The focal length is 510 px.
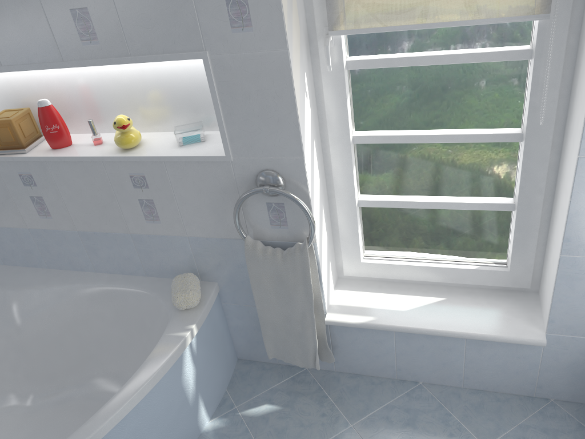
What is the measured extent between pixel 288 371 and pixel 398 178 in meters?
0.96

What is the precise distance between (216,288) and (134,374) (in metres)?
0.46

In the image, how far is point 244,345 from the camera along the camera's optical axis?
2188mm

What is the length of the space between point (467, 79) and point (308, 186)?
577mm

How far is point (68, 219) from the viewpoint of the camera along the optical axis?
6.70 feet

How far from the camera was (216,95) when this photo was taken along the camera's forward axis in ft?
5.04

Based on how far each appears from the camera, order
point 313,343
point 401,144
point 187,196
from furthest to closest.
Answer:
point 313,343
point 187,196
point 401,144

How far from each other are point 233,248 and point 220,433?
72cm

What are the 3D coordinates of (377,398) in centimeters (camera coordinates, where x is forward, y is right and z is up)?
(198, 33, -70)

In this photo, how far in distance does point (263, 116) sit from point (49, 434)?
1.55m

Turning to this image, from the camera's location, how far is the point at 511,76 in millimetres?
1474

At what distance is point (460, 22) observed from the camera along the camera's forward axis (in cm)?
140

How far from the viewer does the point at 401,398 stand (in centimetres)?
197

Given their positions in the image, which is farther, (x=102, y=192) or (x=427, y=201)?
(x=102, y=192)

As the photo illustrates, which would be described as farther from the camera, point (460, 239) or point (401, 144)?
point (460, 239)

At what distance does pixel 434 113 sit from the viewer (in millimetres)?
1597

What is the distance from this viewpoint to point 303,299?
1.82 meters

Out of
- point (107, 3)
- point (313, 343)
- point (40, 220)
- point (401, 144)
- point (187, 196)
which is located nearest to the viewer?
point (107, 3)

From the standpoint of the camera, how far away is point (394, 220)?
186cm

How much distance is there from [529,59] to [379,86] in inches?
17.0

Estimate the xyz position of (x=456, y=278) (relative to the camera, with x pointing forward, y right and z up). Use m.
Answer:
(1.91, 0.62, -0.22)

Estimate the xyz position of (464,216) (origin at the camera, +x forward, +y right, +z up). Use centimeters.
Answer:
(177, 60, 1)

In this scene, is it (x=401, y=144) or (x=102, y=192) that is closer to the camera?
(x=401, y=144)
